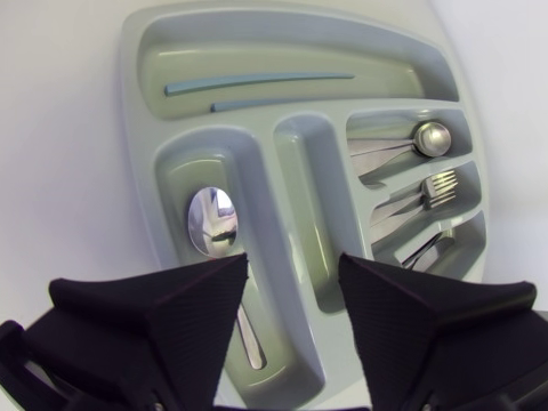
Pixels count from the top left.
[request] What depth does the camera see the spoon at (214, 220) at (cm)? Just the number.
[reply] 14.9
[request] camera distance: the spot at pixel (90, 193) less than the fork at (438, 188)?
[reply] Yes
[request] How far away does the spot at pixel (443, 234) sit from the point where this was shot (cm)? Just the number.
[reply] 28.9
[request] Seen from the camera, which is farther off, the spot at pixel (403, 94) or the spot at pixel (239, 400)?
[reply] spot at pixel (403, 94)
